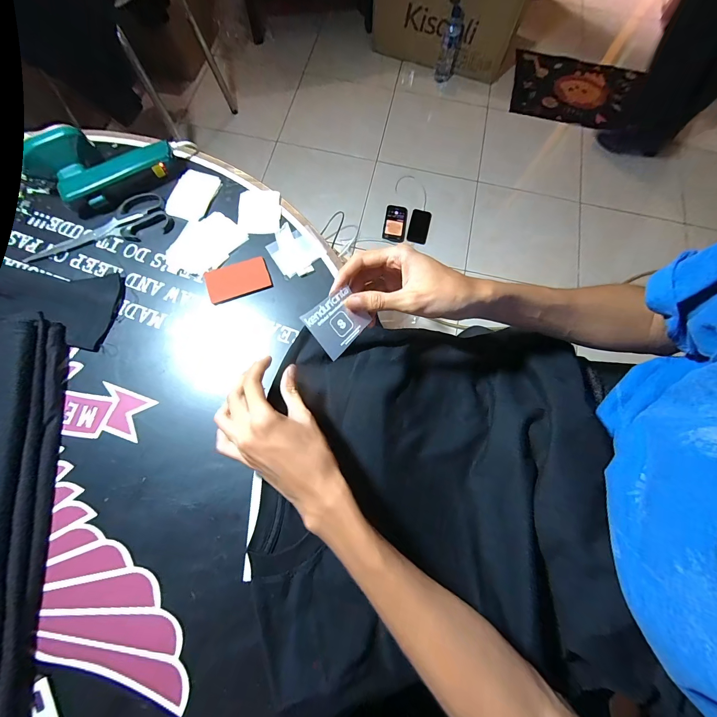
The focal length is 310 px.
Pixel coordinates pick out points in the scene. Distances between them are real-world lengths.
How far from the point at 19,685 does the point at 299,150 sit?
142.4 cm

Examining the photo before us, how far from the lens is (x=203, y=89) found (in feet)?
3.92

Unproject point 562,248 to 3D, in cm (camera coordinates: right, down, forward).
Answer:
(78.3, -42.2, 120.2)

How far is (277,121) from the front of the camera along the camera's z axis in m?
1.32

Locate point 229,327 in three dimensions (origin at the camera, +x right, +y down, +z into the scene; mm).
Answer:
(-178, -43, 433)

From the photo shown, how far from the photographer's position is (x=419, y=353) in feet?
1.41

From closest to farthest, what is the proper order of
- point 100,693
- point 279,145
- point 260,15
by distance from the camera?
point 100,693 < point 279,145 < point 260,15

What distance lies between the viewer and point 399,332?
17.46 inches

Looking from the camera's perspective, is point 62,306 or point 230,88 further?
point 230,88

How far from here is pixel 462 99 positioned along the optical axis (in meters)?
1.30

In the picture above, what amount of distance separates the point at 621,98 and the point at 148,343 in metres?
1.95

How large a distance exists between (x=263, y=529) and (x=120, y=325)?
329 mm

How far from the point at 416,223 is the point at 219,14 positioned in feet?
3.78

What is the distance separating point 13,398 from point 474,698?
1.781ft

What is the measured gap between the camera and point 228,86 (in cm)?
123.8

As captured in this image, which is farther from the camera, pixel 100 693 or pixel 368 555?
pixel 100 693

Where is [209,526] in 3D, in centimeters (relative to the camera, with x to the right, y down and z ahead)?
(-17.1, 19.3, 36.0)

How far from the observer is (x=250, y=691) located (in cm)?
32.0

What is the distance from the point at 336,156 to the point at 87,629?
54.75 inches

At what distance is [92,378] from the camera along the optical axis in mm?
405

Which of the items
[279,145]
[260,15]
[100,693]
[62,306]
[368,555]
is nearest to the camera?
[368,555]

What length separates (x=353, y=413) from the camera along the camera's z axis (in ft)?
1.28

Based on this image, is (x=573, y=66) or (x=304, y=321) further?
(x=573, y=66)
